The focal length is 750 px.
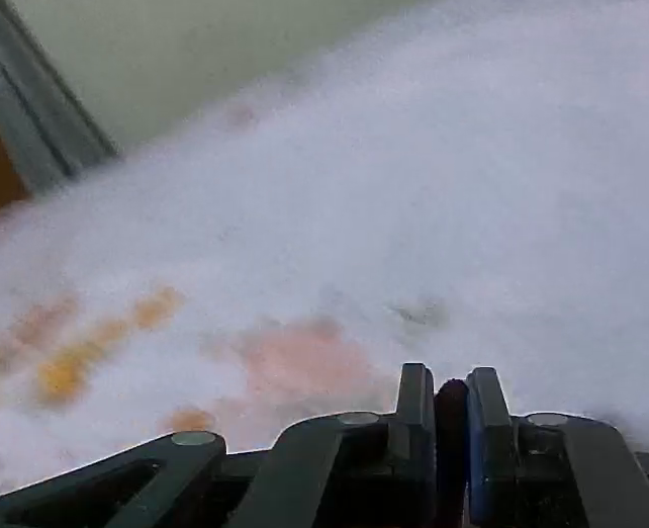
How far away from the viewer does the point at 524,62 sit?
42.2cm

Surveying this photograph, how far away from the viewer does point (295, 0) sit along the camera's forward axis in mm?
1597

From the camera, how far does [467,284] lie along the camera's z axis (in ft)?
0.861

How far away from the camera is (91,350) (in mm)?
446

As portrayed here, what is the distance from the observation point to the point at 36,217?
1.070 metres

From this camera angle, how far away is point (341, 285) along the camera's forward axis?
320mm

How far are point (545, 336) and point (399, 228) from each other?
131mm

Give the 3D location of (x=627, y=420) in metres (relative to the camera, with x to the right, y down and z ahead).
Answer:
(0.072, 0.039, 0.168)

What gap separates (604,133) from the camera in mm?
292

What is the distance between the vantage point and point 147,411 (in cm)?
33.1

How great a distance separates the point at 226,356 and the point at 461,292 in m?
0.119

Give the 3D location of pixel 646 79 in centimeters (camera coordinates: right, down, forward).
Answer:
(14.5, -8.3, 31.0)

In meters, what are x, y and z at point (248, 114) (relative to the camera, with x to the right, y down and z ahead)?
(-0.081, -0.153, 0.768)

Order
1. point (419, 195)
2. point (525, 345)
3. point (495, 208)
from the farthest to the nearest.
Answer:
1. point (419, 195)
2. point (495, 208)
3. point (525, 345)

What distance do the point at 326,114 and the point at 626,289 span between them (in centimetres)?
40.9

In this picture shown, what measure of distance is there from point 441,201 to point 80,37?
68.05 inches

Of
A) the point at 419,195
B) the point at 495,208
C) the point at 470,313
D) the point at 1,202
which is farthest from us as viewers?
the point at 1,202

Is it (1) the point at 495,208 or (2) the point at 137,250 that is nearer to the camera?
(1) the point at 495,208

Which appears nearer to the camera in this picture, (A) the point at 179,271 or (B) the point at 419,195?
(B) the point at 419,195

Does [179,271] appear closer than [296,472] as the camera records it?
No

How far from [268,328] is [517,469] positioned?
242 mm

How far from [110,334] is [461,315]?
271 mm

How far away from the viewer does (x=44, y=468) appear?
13.57 inches
